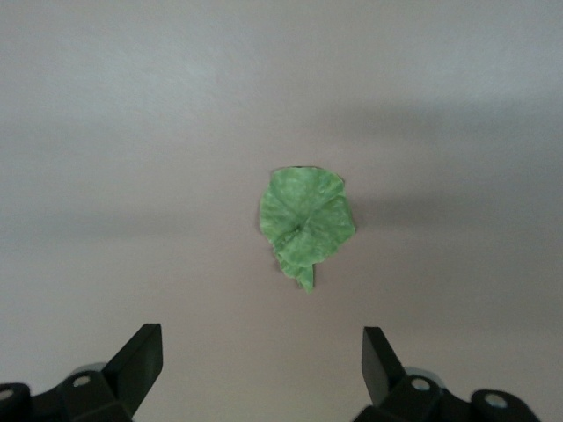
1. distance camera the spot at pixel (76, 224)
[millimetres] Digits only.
395
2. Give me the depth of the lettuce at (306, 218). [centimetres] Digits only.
37.8
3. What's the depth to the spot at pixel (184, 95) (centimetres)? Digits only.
34.6
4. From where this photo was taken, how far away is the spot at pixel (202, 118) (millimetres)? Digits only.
353
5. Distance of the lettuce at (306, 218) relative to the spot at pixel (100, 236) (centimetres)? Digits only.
24.3
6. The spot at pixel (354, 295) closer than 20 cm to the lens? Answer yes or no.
no
